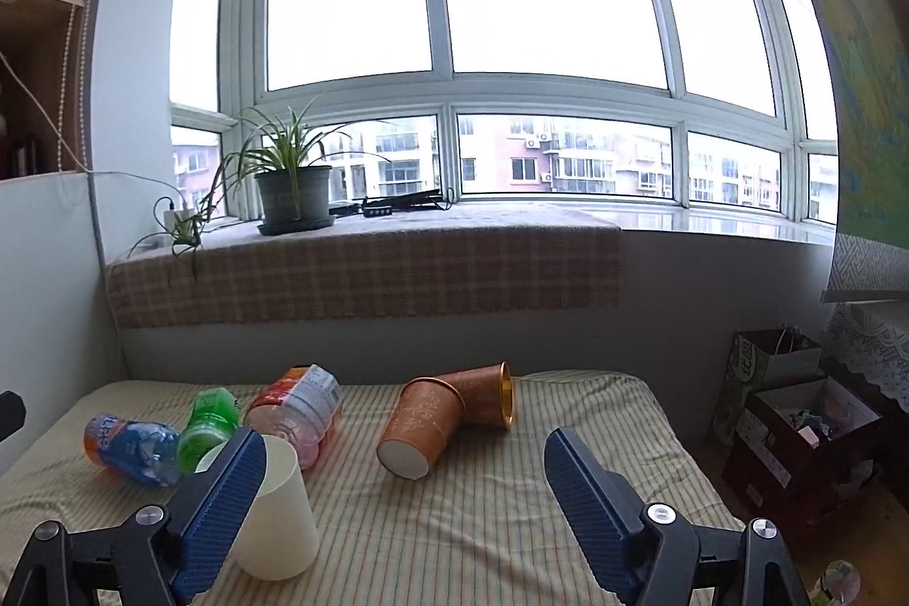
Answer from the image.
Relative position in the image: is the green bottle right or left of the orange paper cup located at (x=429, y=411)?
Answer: Left
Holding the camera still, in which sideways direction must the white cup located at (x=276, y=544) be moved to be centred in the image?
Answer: Right
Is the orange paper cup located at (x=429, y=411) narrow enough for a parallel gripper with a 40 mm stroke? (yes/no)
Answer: No
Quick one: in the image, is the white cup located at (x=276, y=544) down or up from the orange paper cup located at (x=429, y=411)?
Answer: Down
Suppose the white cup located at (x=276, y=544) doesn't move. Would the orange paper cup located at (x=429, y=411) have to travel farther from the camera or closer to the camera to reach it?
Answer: Closer
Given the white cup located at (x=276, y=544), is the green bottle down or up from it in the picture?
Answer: Up
